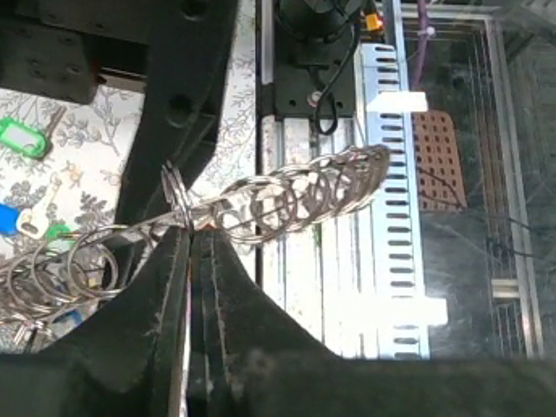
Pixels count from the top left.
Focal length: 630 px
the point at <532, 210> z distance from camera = 0.553m.
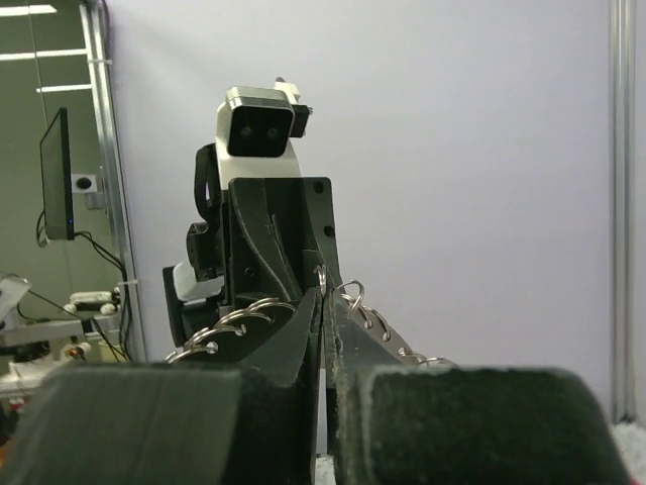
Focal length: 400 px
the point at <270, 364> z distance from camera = 0.079m.
